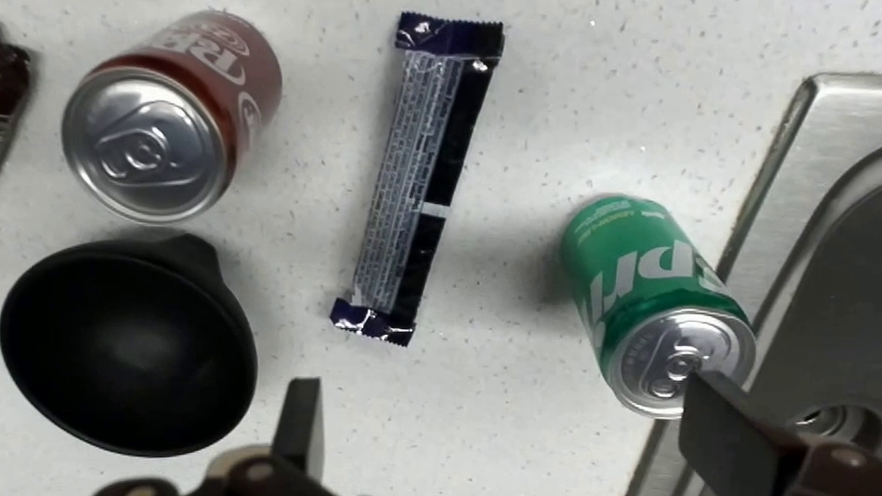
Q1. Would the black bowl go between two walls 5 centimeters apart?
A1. no

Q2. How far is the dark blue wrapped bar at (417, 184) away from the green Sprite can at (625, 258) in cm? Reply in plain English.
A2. The vector from the dark blue wrapped bar to the green Sprite can has a length of 9.7 centimeters.

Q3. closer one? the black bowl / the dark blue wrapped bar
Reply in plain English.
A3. Between the black bowl and the dark blue wrapped bar, the one more in the foreground is the dark blue wrapped bar.

